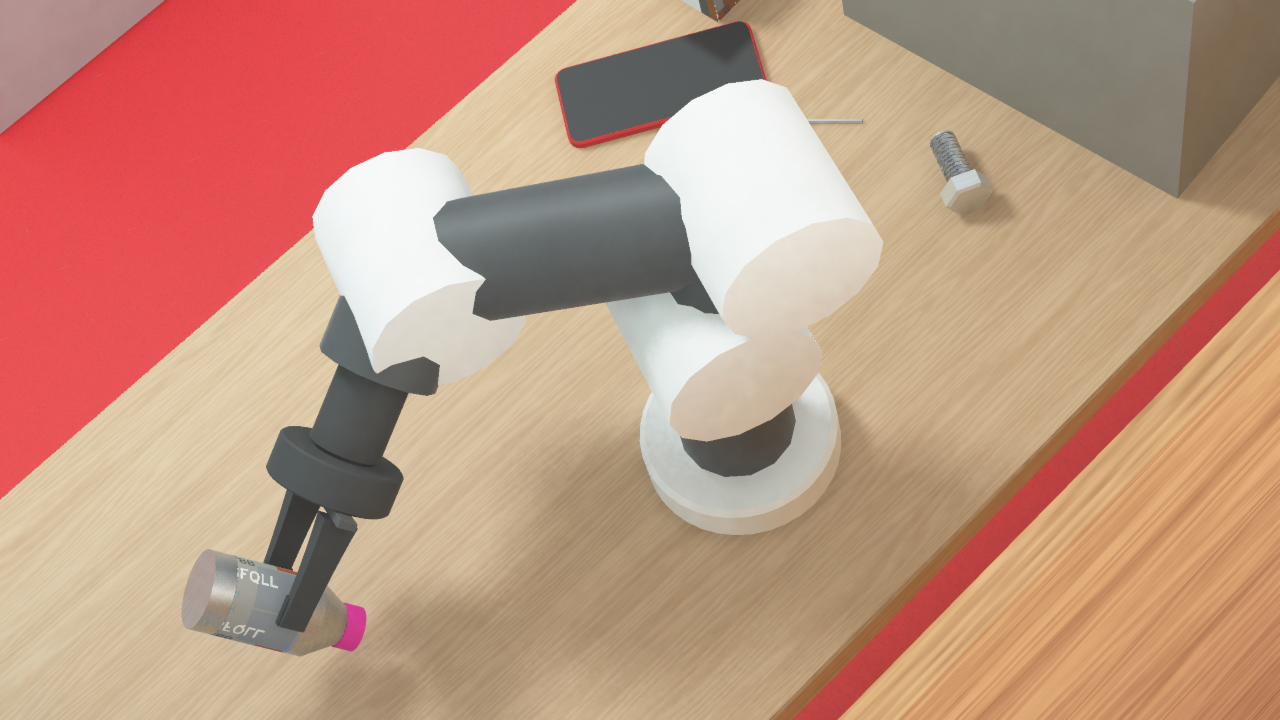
Which sits closer to the camera, point [379, 494] or the phone at [652, 82], in this frame?
[1] point [379, 494] [2] the phone at [652, 82]
Answer: [1]
Quick one: depth of the bottle at [256, 606]?
[1] 1.4 metres [2] 2.3 metres [3] 3.9 metres
Answer: [1]
Give me the range from the camera to point [469, 381].
[1] 1.5 metres [2] 1.0 metres
Answer: [1]
Which one's further back, point [624, 126] or point [357, 172]?
[1] point [624, 126] [2] point [357, 172]
Answer: [1]
Find the distance between point [104, 366] and the camera.
[1] 1.2 metres [2] 2.5 metres
Answer: [2]
In this image, is the bolt at [959, 175] over 1 metre away from the camera?
[1] No [2] Yes
Answer: [2]
